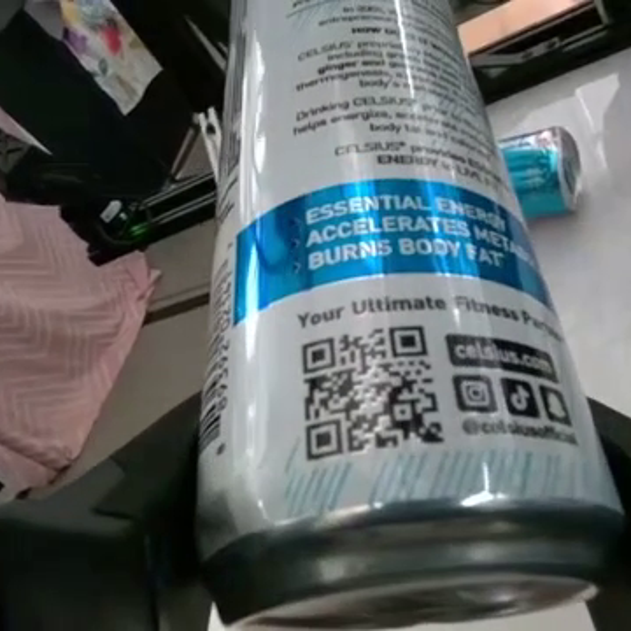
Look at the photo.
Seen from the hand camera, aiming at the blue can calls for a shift up.
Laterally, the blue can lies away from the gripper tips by 11.1cm to the right.
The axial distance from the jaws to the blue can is 25.3cm.
